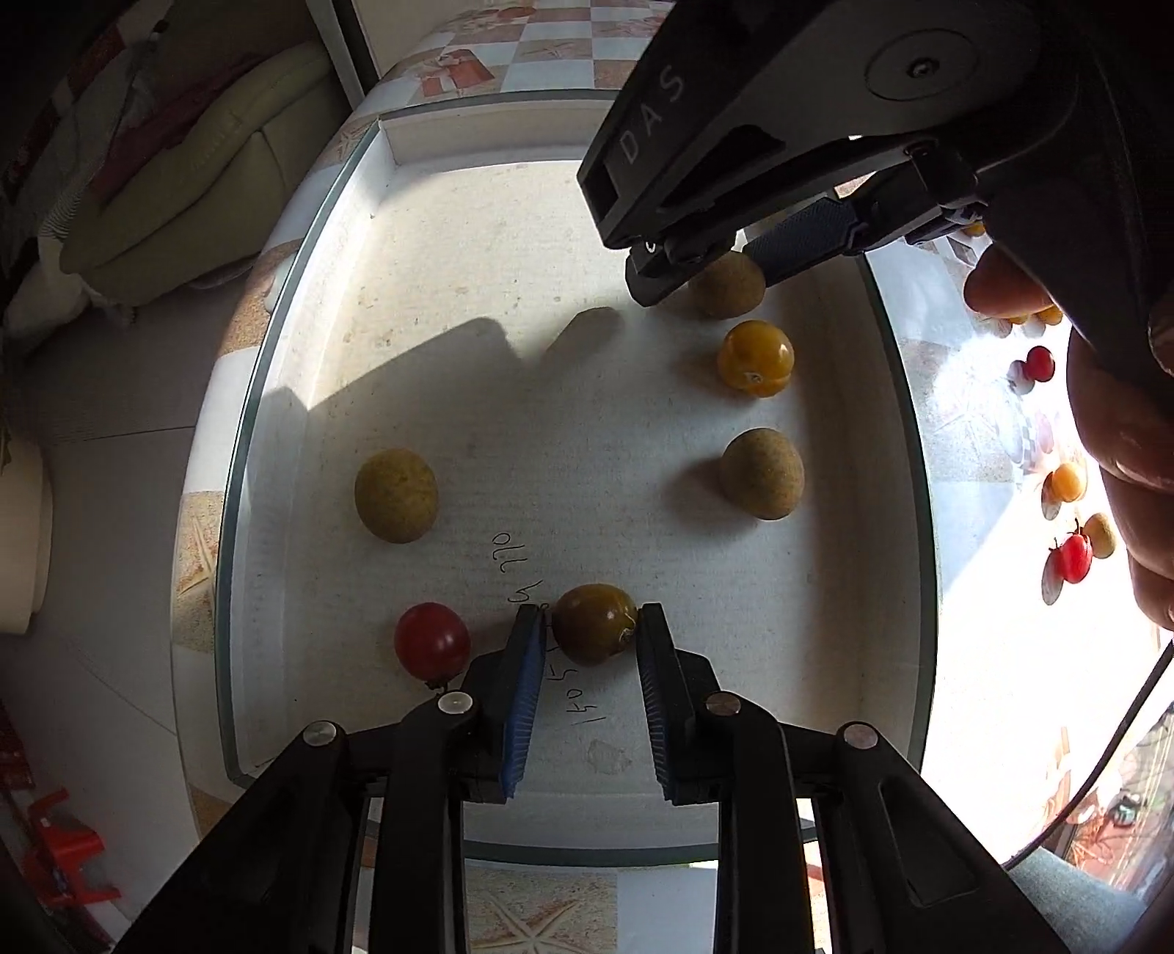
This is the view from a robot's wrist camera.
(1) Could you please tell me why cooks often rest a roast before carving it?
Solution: Resting a roast helps it keep more of its juices when it is carved.
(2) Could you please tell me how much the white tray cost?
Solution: Sorry, the photo can't show that.
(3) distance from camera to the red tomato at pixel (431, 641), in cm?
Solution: Approximately 11.2 centimetres.
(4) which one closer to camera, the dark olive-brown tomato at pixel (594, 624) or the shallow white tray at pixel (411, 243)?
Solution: The closer one is the dark olive-brown tomato.
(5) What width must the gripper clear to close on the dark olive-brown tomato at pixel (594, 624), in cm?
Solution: Somewhere near 2.3 centimetres.
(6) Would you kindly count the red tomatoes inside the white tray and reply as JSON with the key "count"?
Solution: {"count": 1}
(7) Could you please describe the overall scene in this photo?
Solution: A black gripper with blue pads reaches into a shallow white tray holding small tomatoes and round brown items, while a second similar gripper, held by a hand, reaches in from the upper right. The tray rests on a table with a patterned cover, and more small round items lie in bright sunlight to the right.
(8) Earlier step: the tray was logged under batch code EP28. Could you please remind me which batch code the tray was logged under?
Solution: The tray was logged under batch code EP28.
